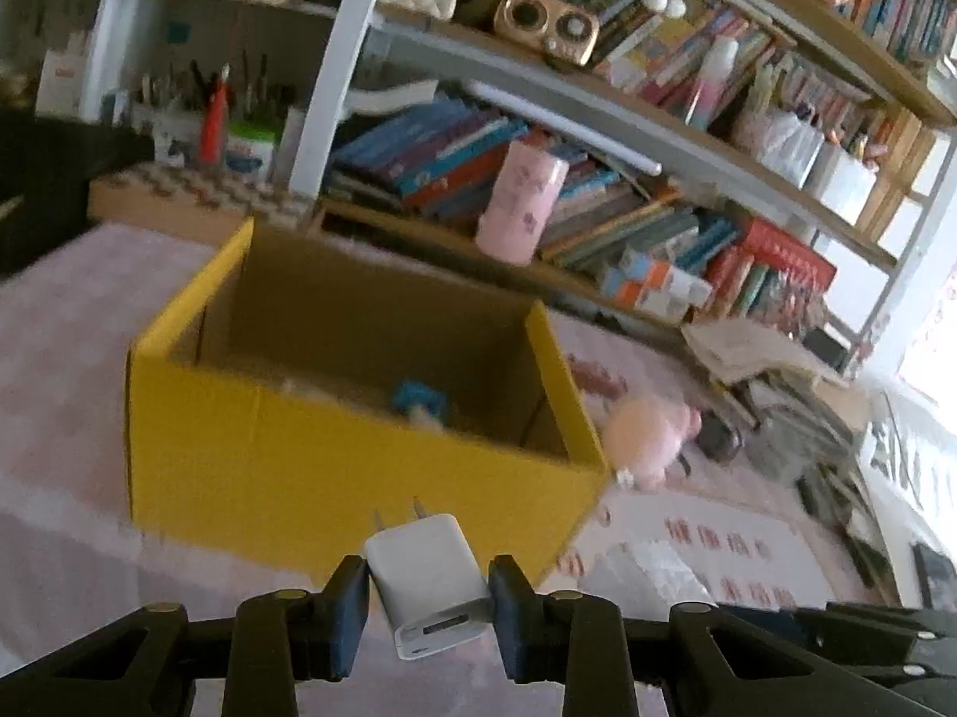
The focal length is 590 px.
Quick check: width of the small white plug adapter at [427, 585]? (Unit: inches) 1.0 in
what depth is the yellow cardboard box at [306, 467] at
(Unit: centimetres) 27.2 cm
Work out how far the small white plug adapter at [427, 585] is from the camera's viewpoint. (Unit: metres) 0.134 m
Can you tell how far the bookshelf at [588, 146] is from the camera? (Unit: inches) 30.4 in
